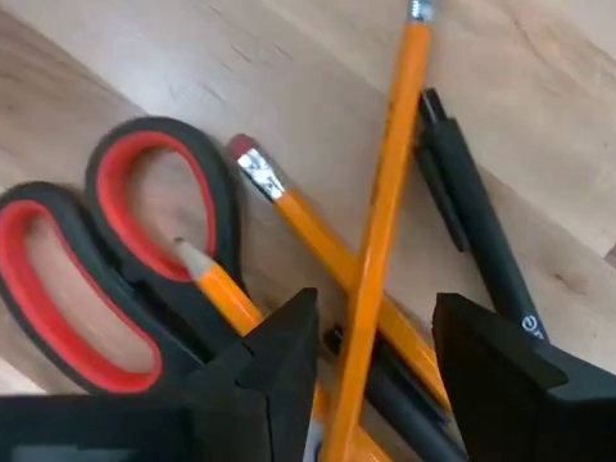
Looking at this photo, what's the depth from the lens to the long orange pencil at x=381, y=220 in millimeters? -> 98
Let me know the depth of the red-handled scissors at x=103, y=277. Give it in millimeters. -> 117
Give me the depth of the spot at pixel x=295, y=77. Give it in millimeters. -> 113
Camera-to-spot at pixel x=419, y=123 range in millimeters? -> 108
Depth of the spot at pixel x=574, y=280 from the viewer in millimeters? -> 107
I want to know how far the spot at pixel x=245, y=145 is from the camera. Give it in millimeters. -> 113
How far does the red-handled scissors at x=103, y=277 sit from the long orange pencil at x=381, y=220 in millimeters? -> 76
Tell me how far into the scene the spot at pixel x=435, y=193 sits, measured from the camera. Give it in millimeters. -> 108
